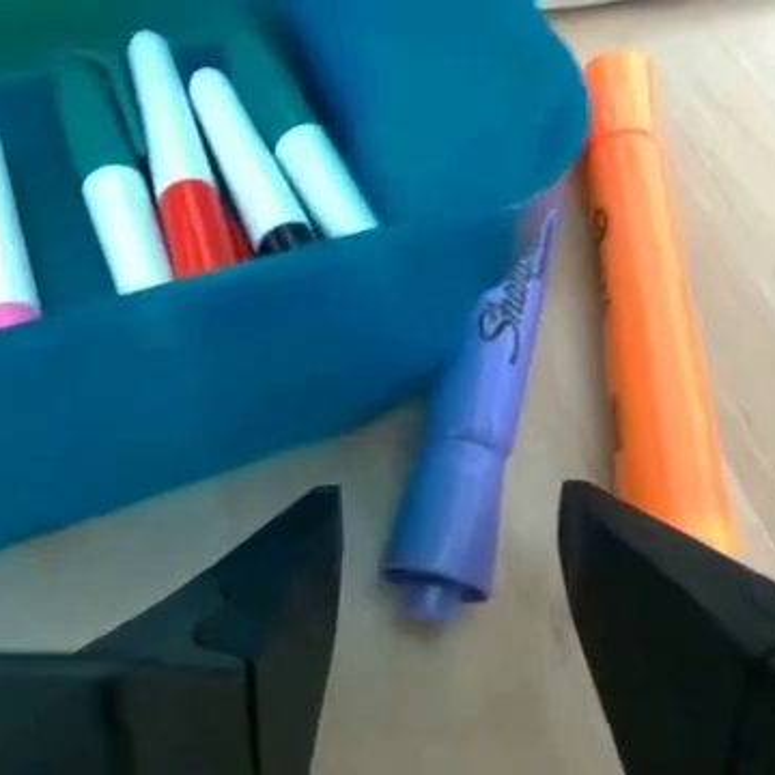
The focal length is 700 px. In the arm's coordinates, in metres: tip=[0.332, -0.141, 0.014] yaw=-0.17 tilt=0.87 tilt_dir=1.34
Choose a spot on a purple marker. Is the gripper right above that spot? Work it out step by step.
Purple marker: at (444, 545)
Going straight down, the gripper lands at: (440, 524)
Offset right in the picture ≈ 0.001 m
Offset up in the picture ≈ -0.003 m
Picture right, in the arm's axes = (cos(yaw), sin(yaw)) = (cos(-0.17), sin(-0.17)) = (0.986, -0.169)
Picture up, in the arm's axes = (-sin(yaw), cos(yaw)) = (0.169, 0.986)
Move = offset right × picture right + offset up × picture up = 0.001 × (0.986, -0.169) + (-0.003) × (0.169, 0.986) = (0.000, -0.003) m
Goal = tip + move = (0.332, -0.141) + (0.000, -0.003) = (0.332, -0.144) m
Distance to move = √(0.000² + (-0.003)²) = 0.003 m
Lined up (within 0.02 m)? 0.003 < 0.02, so yes
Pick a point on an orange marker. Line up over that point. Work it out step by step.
Orange marker: at (668, 459)
Going straight down, the gripper lands at: (440, 524)
Offset right in the picture ≈ 0.042 m
Offset up in the picture ≈ 0.013 m
Picture right, in the arm's axes = (cos(yaw), sin(yaw)) = (cos(-0.17), sin(-0.17)) = (0.986, -0.169)
Picture up, in the arm's axes = (-sin(yaw), cos(yaw)) = (0.169, 0.986)
Move = offset right × picture right + offset up × picture up = 0.042 × (0.986, -0.169) + 0.013 × (0.169, 0.986) = (0.044, 0.006) m
Goal = tip + move = (0.332, -0.141) + (0.044, 0.006) = (0.376, -0.135) m
Distance to move = √(0.044² + 0.006²) = 0.044 m
Lined up already (within 0.02 m)? 0.044 ≥ 0.02, so no
